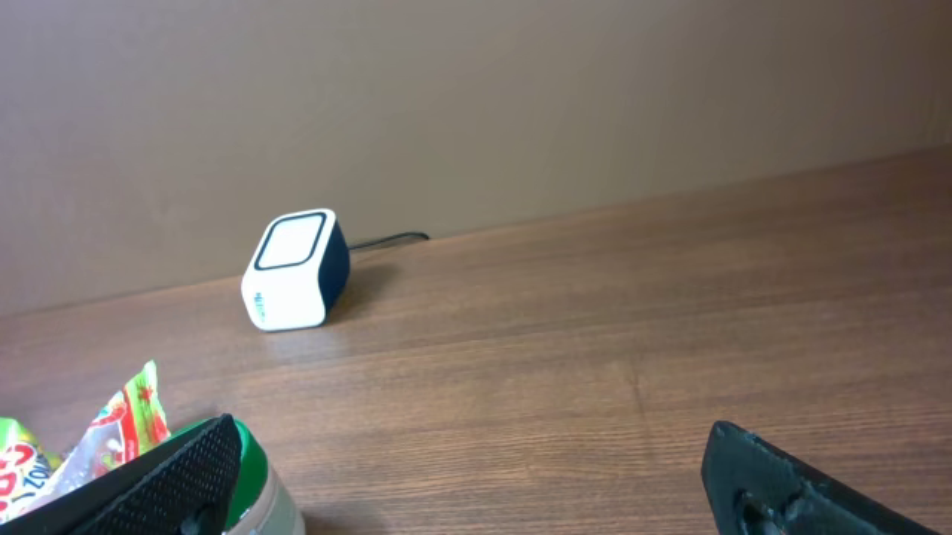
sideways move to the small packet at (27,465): left by 30.4 centimetres
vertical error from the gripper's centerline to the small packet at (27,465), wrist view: down by 18.9 centimetres
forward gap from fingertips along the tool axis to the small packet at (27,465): 16.7 centimetres
